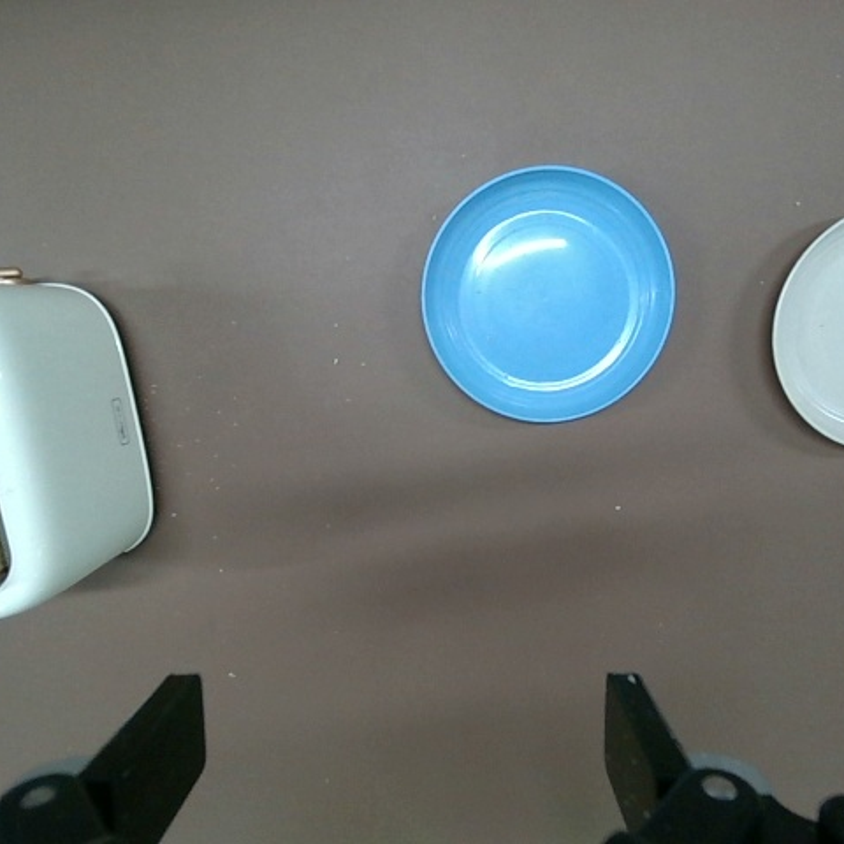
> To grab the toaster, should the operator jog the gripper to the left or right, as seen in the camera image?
left
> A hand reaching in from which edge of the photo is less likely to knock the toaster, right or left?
right
